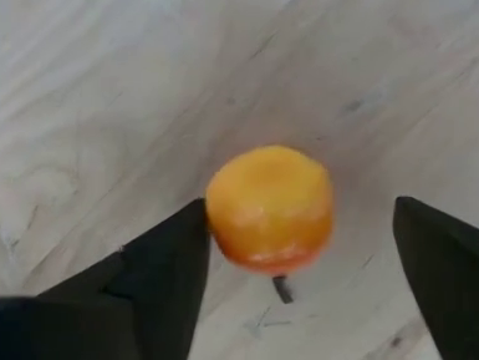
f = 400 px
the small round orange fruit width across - 1.3 inches
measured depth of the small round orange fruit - 3.7 inches
